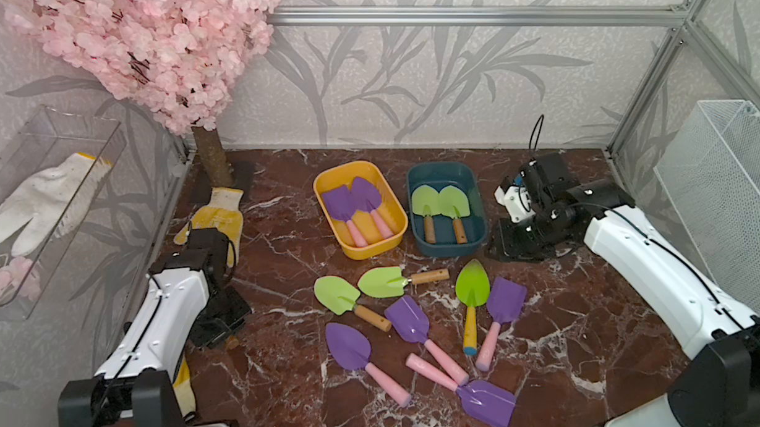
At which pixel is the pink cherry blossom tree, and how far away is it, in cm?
(172, 4), 68.6 cm
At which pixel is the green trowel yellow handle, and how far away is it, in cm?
(472, 285), 97.1 cm
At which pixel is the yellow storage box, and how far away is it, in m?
(358, 210), 1.091 m
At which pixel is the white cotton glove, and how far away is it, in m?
(56, 199), 0.708 m
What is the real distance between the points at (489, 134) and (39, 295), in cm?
102.8
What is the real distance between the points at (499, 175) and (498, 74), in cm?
25.5
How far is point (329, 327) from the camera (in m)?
0.90
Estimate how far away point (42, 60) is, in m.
0.77
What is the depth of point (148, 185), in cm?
112.2
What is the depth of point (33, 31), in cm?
70.2
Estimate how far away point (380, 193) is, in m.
1.11
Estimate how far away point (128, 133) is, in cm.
103.2
